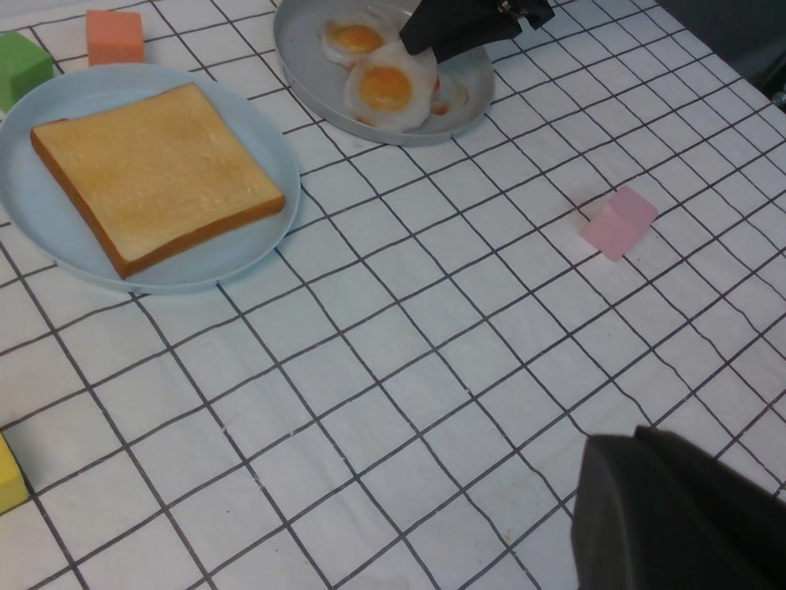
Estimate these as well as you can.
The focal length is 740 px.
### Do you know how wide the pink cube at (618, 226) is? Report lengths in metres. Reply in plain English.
In reality, the pink cube at (618, 226) is 0.037 metres wide.

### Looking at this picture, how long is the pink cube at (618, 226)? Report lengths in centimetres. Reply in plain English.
Along its longest axis, the pink cube at (618, 226) measures 5.4 centimetres.

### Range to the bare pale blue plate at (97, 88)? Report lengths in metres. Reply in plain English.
The distance from the camera to the bare pale blue plate at (97, 88) is 0.528 metres.

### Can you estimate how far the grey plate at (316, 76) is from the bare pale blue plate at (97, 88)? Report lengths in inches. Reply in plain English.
The bare pale blue plate at (97, 88) and the grey plate at (316, 76) sit about 7.4 inches from each other.

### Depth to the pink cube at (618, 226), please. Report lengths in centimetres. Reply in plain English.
Looking through the camera, the pink cube at (618, 226) is about 58.3 centimetres away.

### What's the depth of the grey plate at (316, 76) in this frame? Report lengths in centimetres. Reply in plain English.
The grey plate at (316, 76) is at a depth of 63.2 centimetres.

